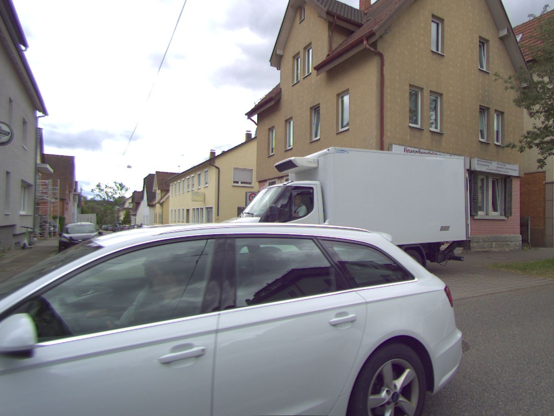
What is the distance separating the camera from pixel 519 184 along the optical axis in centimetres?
1865

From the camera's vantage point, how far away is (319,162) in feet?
24.7

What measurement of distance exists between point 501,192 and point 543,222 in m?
4.66

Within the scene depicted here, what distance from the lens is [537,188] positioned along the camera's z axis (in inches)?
703

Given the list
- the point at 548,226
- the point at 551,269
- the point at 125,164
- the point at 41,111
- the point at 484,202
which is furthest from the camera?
the point at 125,164

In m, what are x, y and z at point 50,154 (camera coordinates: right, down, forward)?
(-41.70, -9.56, 65.47)

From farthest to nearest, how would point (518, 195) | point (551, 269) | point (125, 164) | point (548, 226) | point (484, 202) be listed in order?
point (125, 164) → point (518, 195) → point (548, 226) → point (484, 202) → point (551, 269)

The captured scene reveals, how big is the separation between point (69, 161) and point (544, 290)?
2937 inches

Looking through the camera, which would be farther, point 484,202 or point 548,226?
point 548,226

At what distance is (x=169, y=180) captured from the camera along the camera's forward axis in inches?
1752

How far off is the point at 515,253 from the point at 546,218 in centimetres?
585

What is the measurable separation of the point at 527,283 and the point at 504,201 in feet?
29.5

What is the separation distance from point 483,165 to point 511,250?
3.81m

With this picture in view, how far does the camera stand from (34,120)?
23.0 metres

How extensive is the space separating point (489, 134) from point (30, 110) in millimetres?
25590

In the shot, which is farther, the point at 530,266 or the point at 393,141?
the point at 393,141

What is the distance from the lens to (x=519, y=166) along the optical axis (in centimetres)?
1590

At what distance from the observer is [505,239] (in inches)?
607

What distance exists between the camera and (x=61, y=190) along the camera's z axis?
161ft

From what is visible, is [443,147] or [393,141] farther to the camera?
[443,147]

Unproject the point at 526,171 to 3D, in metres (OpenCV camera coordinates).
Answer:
(13.93, -1.97, 18.34)

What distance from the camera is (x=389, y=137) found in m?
11.9

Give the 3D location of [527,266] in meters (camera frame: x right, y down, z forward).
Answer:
(7.51, 1.69, 9.82)
